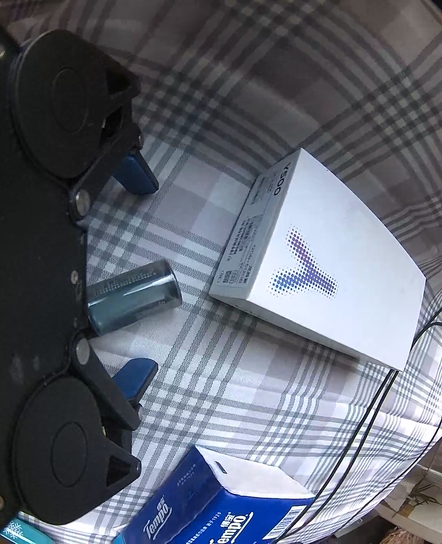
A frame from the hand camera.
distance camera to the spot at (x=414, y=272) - 6.7 inches.
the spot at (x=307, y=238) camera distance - 4.8 inches.
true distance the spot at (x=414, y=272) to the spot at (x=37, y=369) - 9.6 inches.
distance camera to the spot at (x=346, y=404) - 8.2 inches.
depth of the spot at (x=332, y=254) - 5.1 inches.
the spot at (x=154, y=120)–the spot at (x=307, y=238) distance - 4.7 inches.
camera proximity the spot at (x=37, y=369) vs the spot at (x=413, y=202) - The spot at (x=37, y=369).
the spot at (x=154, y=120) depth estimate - 5.4 inches.
